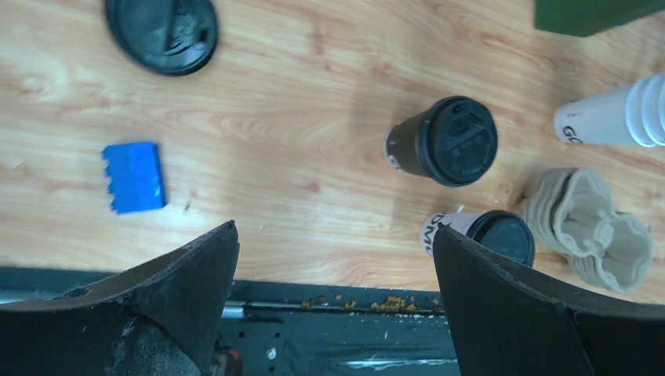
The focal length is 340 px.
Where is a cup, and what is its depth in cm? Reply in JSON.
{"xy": [439, 145], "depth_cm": 31.6}
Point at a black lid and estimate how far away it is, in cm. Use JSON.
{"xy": [499, 230], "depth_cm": 34.7}
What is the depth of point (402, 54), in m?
0.429
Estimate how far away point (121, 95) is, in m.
0.330
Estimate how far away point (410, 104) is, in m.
0.437
